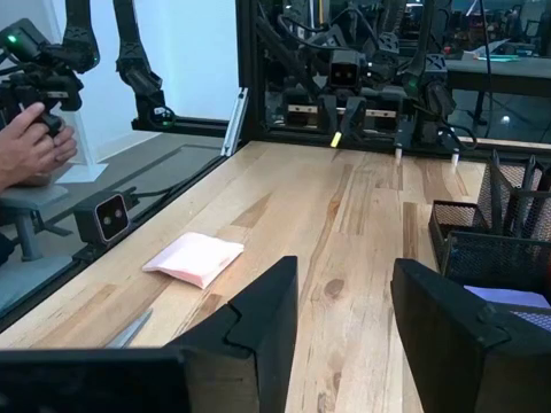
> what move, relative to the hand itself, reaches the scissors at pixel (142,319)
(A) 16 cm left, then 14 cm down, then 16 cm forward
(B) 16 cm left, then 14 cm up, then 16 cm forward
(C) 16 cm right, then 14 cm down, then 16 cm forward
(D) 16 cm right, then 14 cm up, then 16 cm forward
A
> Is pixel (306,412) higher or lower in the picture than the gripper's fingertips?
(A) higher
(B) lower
B
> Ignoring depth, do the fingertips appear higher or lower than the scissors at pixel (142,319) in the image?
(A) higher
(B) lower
A
